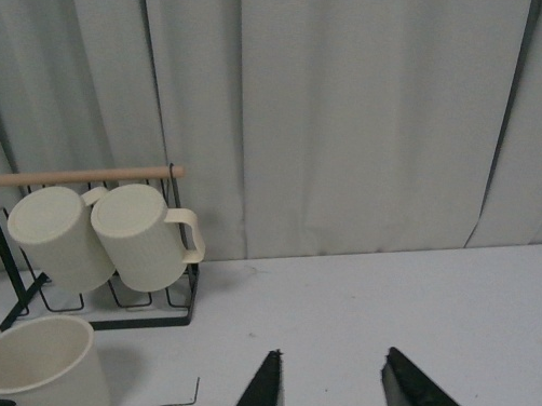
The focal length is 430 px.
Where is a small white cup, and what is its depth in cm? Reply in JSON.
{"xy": [135, 226], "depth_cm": 41.9}
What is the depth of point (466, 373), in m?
0.450
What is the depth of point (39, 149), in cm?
52.3
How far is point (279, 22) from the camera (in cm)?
46.1
